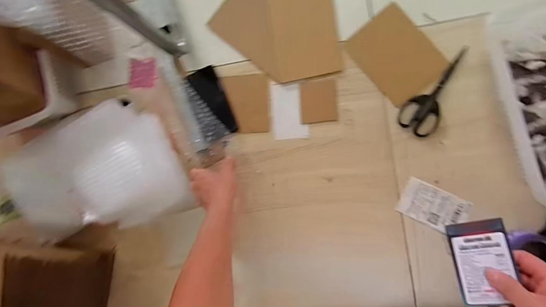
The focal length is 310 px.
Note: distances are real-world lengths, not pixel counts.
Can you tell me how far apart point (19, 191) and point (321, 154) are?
686 millimetres

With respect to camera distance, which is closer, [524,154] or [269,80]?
[524,154]

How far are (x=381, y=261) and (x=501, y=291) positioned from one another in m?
0.262

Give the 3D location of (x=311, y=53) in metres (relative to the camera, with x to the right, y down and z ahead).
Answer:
(0.088, -0.223, 0.692)

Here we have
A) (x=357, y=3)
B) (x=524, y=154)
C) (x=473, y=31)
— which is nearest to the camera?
(x=524, y=154)

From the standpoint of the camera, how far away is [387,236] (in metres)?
0.609

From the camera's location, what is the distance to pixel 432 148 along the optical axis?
60.3cm

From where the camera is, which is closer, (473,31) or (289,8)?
(473,31)

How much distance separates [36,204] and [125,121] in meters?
0.312

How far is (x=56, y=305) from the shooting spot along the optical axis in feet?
2.123

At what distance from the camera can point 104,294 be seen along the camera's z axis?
0.751 m

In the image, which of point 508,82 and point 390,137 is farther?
point 390,137

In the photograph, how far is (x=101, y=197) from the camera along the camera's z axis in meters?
0.635

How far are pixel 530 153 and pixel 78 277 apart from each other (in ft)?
2.870

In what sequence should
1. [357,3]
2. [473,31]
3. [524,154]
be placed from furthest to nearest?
1. [357,3]
2. [473,31]
3. [524,154]

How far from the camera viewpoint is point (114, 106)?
66.5 cm

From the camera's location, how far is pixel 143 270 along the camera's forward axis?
0.764 m

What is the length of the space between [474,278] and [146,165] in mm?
586

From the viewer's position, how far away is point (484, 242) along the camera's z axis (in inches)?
15.58

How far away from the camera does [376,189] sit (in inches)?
24.40

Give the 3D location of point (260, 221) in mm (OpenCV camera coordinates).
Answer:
(-24, 147, 677)

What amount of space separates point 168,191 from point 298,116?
31.3 centimetres

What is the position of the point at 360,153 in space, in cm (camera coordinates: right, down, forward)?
(18.3, 0.1, 62.9)
